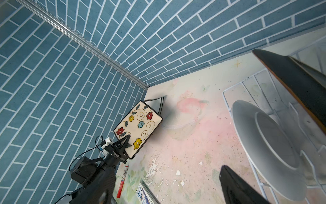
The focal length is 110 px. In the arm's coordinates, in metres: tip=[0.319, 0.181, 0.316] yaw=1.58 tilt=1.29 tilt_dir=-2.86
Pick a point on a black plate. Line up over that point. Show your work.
Black plate: pixel (290, 78)
Where the gripper would land: (255, 197)
Gap right in the image ≈ 0.130 m
Gap up in the image ≈ 0.097 m
Image right, in the arm's axes = (cos(yaw), sin(yaw)) = (cos(1.58), sin(1.58)) = (-0.009, 1.000)
Image up, in the arm's axes = (-sin(yaw), cos(yaw)) = (-1.000, -0.009)
Move = gap right × image right + gap up × image up = 0.130 × (-0.009, 1.000) + 0.097 × (-1.000, -0.009) = (-0.098, 0.129) m
Goal = tip + move = (0.319, 0.181) + (-0.098, 0.129) = (0.221, 0.310) m
Distance to move = √((-0.098)² + 0.129²) = 0.162 m
Lined up to begin with (within 0.02 m)? 0.162 ≥ 0.02, so no
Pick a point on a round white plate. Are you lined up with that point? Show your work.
Round white plate: pixel (264, 141)
Where the gripper would land: (255, 197)
Gap right in the image ≈ 0.071 m
Gap up in the image ≈ 0.062 m
Image right, in the arm's axes = (cos(yaw), sin(yaw)) = (cos(1.58), sin(1.58)) = (-0.009, 1.000)
Image up, in the arm's axes = (-sin(yaw), cos(yaw)) = (-1.000, -0.009)
Move = gap right × image right + gap up × image up = 0.071 × (-0.009, 1.000) + 0.062 × (-1.000, -0.009) = (-0.063, 0.070) m
Goal = tip + move = (0.319, 0.181) + (-0.063, 0.070) = (0.256, 0.251) m
Distance to move = √((-0.063)² + 0.070²) = 0.094 m
Lined up (within 0.02 m)? 0.094 ≥ 0.02, so no
